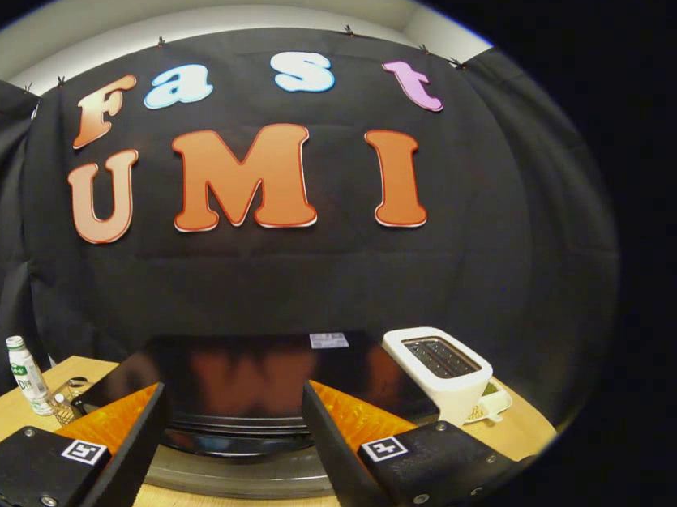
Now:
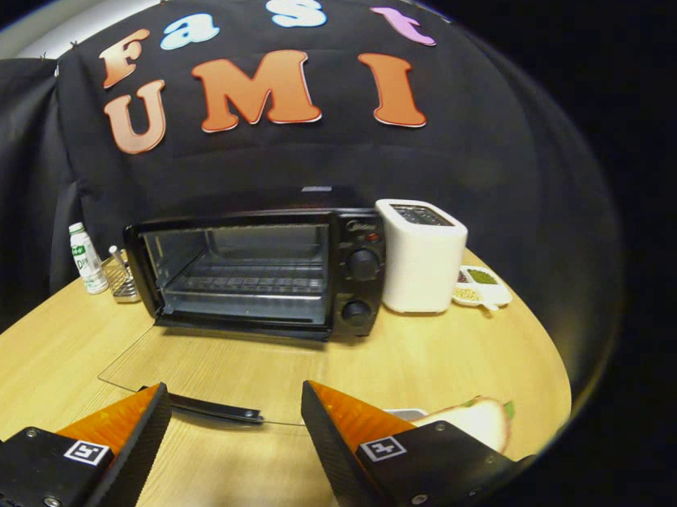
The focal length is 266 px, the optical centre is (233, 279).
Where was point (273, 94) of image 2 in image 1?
[264, 186]
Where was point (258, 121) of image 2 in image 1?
[242, 222]
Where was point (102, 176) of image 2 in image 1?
[56, 262]
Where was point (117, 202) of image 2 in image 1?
[69, 297]
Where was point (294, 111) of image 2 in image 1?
[286, 211]
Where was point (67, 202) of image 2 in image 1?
[15, 287]
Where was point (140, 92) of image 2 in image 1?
[109, 163]
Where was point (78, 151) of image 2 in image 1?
[34, 226]
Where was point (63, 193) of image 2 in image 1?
[12, 274]
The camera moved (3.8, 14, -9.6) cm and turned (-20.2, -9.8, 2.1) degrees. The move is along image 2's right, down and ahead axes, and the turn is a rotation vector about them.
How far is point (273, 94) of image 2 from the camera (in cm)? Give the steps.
Same point in image 1: (264, 186)
Lens distortion: too large to triangulate
Depth: about 53.7 cm
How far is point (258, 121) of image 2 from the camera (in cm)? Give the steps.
Same point in image 1: (242, 222)
Lens distortion: too large to triangulate
Depth: about 59.7 cm
